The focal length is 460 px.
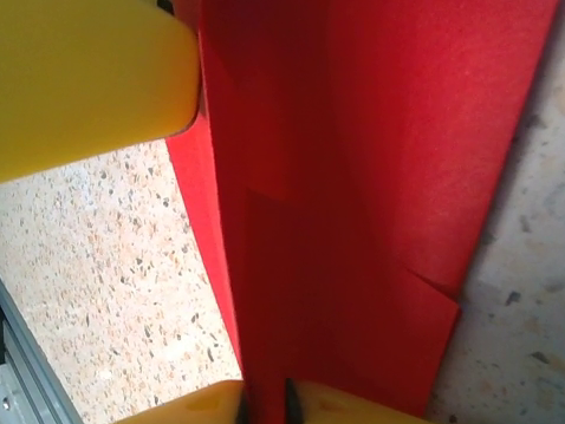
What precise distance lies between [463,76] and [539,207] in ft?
0.071

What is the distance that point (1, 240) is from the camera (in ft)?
1.018

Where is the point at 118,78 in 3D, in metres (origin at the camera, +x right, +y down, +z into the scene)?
(-0.022, -0.018, 0.061)

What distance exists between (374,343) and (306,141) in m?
0.040

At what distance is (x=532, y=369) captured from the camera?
69 millimetres

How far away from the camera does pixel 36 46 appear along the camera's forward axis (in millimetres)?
53

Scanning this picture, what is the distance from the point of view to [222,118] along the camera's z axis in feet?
0.314

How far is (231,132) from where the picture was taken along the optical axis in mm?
96

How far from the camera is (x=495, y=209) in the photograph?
0.070 meters

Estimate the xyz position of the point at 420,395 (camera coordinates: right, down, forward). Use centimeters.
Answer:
(2.4, 3.2, 8.1)

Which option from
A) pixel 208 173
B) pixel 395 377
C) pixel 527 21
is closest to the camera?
pixel 527 21

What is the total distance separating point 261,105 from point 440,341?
55mm

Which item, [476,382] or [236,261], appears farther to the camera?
[236,261]

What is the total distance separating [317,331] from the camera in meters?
0.094

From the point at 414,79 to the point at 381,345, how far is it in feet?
0.152

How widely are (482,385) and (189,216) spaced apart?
0.084 m

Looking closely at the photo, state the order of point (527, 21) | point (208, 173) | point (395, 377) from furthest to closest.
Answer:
point (208, 173) → point (395, 377) → point (527, 21)

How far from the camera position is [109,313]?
18.3 cm

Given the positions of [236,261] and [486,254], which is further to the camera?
[236,261]

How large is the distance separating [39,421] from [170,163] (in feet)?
0.837

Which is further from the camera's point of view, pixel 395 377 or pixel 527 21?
pixel 395 377

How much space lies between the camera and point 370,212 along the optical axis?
8.2 centimetres

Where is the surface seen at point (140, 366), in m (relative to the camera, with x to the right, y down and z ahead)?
(-0.053, 0.058, 0.168)
